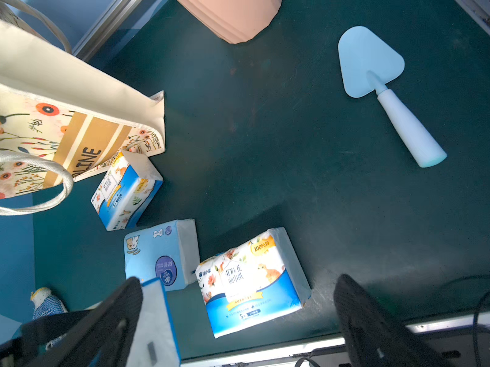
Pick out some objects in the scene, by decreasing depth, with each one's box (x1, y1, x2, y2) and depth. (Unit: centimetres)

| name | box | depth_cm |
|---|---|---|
| blue white tissue pack | [91, 150, 163, 231] | 39.3 |
| blue white tissue pack | [124, 219, 200, 291] | 34.4 |
| light blue trowel | [338, 26, 447, 168] | 28.7 |
| blue white tissue pack | [196, 228, 311, 338] | 25.5 |

